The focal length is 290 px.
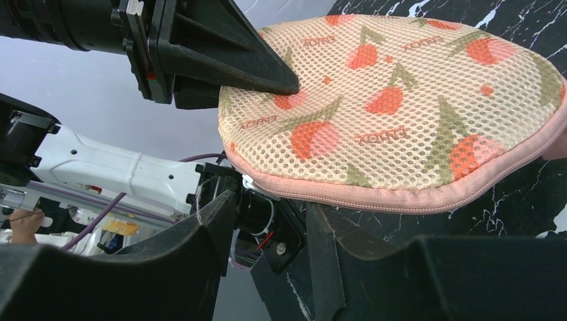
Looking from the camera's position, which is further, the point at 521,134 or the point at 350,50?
the point at 350,50

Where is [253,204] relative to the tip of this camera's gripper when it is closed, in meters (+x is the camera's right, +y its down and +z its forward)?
(-0.040, 0.047, 0.306)

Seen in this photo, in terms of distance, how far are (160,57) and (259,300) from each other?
389 mm

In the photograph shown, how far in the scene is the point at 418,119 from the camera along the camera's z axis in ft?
0.433

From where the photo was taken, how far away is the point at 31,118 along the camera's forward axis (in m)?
0.355

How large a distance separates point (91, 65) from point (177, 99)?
1.634 feet

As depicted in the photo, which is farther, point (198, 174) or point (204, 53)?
point (198, 174)

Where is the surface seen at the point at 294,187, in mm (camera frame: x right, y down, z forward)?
(5, 11, 127)

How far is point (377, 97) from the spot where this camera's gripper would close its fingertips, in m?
0.076

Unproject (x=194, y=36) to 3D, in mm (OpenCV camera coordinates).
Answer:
(-51, -72, 164)

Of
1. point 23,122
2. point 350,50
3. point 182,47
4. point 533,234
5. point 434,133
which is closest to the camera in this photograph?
point 434,133

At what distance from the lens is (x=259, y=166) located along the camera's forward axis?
0.445ft

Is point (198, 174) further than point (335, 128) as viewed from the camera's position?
Yes

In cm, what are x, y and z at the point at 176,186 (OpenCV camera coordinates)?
(-14.6, 3.2, 39.2)

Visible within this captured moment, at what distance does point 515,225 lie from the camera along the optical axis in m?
0.245

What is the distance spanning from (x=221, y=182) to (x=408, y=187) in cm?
32.3

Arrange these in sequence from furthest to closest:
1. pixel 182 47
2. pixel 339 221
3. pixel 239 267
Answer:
1. pixel 239 267
2. pixel 182 47
3. pixel 339 221

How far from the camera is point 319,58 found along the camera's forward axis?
0.185 meters

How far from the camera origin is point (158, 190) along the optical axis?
0.387 metres

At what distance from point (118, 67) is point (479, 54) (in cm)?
62.7

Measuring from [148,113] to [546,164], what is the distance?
0.663 meters

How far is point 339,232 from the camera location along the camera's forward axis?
88 millimetres

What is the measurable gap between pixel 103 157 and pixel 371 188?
0.373 m

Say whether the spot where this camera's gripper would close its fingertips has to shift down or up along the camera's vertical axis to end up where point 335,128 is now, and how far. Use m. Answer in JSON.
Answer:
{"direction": "up", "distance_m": 0.035}

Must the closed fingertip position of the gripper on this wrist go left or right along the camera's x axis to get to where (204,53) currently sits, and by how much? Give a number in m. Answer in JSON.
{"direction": "left", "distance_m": 0.038}

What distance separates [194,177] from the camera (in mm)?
404

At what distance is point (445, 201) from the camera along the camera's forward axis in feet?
0.364
